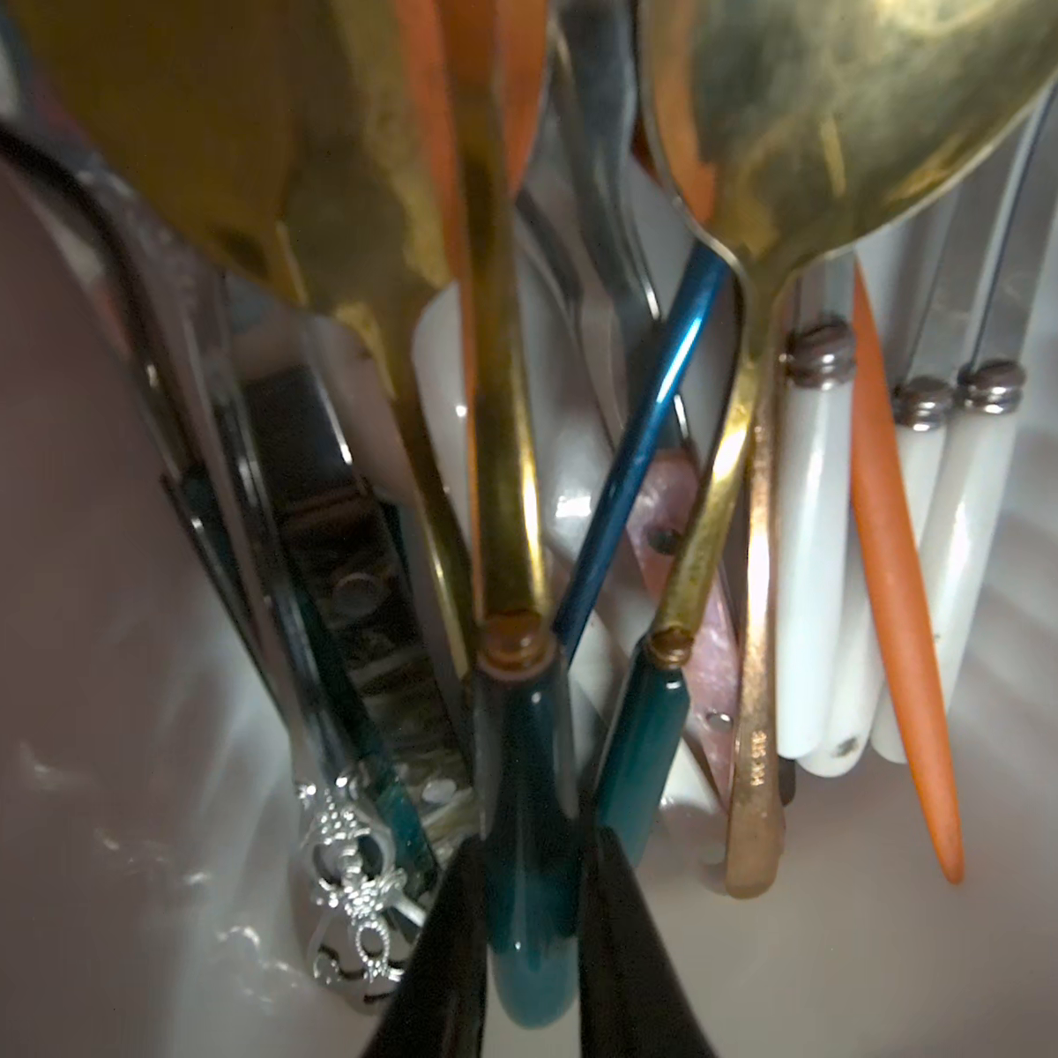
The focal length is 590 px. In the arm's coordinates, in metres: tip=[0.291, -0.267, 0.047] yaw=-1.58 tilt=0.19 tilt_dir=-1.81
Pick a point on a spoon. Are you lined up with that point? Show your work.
Spoon: pixel (821, 108)
Going straight down, the gripper lands at: (537, 860)
Error right in the picture: about 0.029 m
Error up in the picture: about 0.095 m
Picture right, in the arm's axes = (cos(yaw), sin(yaw)) = (cos(-1.58), sin(-1.58)) = (-0.009, -1.000)
Picture up, in the arm's axes = (-sin(yaw), cos(yaw)) = (1.000, -0.009)
Move = error right * picture right + error up * picture up = 0.029 * (-0.009, -1.000) + 0.095 * (1.000, -0.009) = (0.095, -0.030) m
Target = tip + move = (0.291, -0.267) + (0.095, -0.030) = (0.386, -0.297) m
Distance to move = sqrt(0.095^2 + (-0.030)^2) = 0.100 m
Lined up (within 0.02 m)? 0.100 >= 0.02, so no
